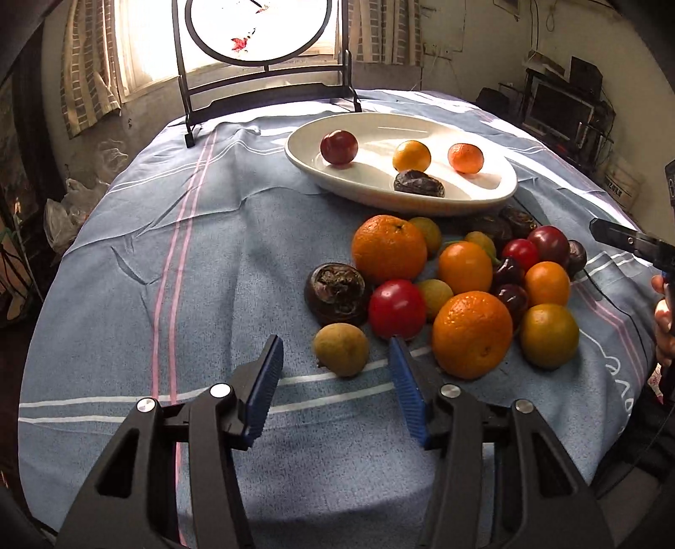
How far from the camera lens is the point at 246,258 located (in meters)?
0.178

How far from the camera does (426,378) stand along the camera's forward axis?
80 millimetres

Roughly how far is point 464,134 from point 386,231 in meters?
0.276

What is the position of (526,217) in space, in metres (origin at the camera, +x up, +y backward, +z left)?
(0.052, -0.179, -0.168)

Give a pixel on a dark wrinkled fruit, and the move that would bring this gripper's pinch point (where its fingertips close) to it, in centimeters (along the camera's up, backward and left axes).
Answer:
(418, 184), offset (10.7, -5.6, -6.6)

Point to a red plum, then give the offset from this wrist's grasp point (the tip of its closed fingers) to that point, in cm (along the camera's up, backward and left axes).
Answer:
(338,147), offset (16.4, -10.6, -0.4)

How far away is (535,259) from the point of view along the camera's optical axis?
144 mm

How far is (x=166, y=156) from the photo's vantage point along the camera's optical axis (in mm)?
337

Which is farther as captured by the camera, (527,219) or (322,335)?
(527,219)

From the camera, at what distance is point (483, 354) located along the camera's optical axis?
0.331 ft

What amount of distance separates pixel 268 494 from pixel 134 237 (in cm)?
24.6

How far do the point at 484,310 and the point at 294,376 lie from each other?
97mm

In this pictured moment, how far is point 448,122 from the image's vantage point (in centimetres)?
45.5

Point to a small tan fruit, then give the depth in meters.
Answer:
(341, 349), 0.112 meters

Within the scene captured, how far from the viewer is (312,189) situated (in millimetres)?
224

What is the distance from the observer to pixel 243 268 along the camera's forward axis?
0.565 feet

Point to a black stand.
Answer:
(262, 38)

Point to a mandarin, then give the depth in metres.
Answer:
(465,158), 0.235 metres

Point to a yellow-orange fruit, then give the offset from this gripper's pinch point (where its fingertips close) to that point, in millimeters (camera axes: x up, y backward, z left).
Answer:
[411, 156], offset (151, -92, -74)

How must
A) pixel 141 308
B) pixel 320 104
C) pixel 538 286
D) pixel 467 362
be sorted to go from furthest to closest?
pixel 320 104, pixel 141 308, pixel 538 286, pixel 467 362

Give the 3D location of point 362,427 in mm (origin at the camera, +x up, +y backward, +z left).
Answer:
(-68, -104, -12)

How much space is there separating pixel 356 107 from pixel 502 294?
0.491 meters
